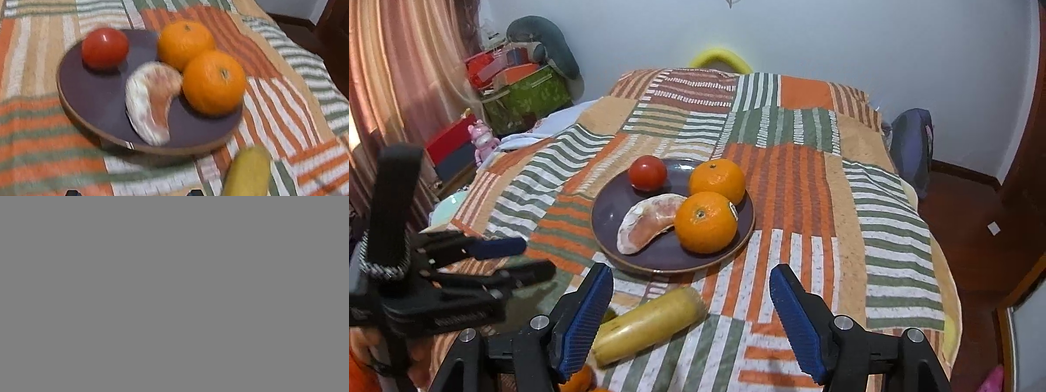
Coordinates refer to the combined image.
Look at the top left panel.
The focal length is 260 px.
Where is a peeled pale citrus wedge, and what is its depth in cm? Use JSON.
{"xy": [149, 99], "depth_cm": 22.6}
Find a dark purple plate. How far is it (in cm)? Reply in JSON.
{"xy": [92, 94], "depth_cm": 24.4}
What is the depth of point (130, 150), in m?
0.225
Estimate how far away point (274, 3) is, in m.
1.576
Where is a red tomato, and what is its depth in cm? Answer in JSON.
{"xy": [105, 48], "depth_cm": 24.7}
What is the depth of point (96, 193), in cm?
19.4
